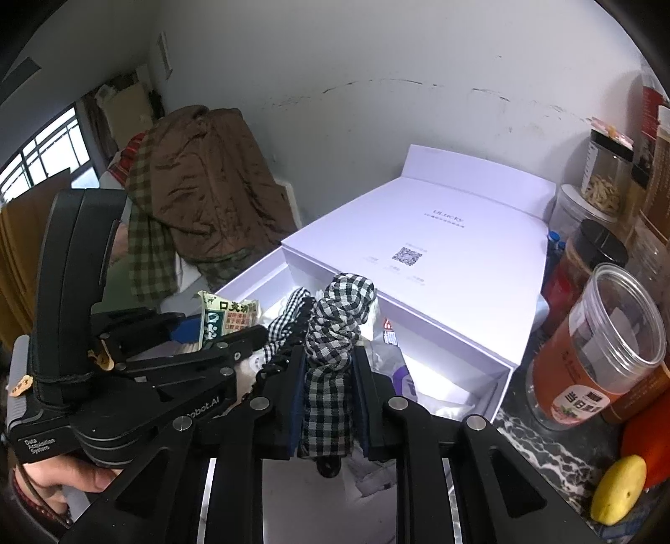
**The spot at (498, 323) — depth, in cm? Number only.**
14.4

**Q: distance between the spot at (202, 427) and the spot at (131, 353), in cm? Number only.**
9.4

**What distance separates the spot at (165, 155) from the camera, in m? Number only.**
0.487

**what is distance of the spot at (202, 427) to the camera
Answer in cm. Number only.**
6.5

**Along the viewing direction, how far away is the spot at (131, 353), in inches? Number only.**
4.6

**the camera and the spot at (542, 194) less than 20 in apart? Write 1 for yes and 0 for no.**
1

